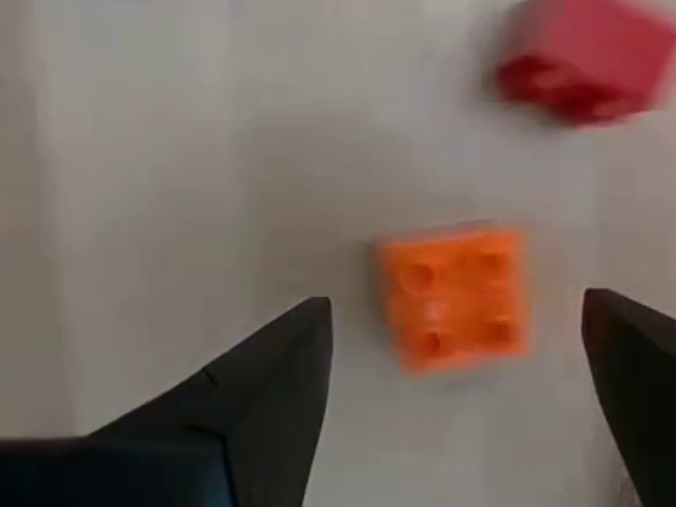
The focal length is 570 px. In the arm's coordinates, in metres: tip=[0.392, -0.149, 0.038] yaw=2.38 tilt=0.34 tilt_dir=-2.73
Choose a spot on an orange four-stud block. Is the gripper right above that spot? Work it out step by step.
Orange four-stud block: at (449, 294)
Going straight down, the gripper lands at: (433, 298)
Gap right in the image ≈ 0.004 m
Gap up in the image ≈ 0.001 m
Image right, in the arm's axes = (cos(yaw), sin(yaw)) = (cos(2.38), sin(2.38)) = (-0.724, 0.690)
Image up, in the arm's axes = (-sin(yaw), cos(yaw)) = (-0.690, -0.724)
Move = gap right × image right + gap up × image up = 0.004 × (-0.724, 0.690) + 0.001 × (-0.690, -0.724) = (-0.004, 0.002) m
Target = tip + move = (0.392, -0.149) + (-0.004, 0.002) = (0.388, -0.147) m
Distance to move = √((-0.004)² + 0.002²) = 0.004 m
Lined up (within 0.02 m)? 0.004 < 0.02, so yes
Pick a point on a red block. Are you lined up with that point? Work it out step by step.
Red block: at (591, 49)
Going straight down, the gripper lands at: (433, 298)
Gap right in the image ≈ 0.031 m
Gap up in the image ≈ 0.054 m
Image right, in the arm's axes = (cos(yaw), sin(yaw)) = (cos(2.38), sin(2.38)) = (-0.724, 0.690)
Image up, in the arm's axes = (-sin(yaw), cos(yaw)) = (-0.690, -0.724)
Move = gap right × image right + gap up × image up = 0.031 × (-0.724, 0.690) + 0.054 × (-0.690, -0.724) = (-0.060, -0.018) m
Target = tip + move = (0.392, -0.149) + (-0.060, -0.018) = (0.332, -0.167) m
Distance to move = √((-0.060)² + (-0.018)²) = 0.063 m
Lined up (within 0.02 m)? 0.063 ≥ 0.02, so no
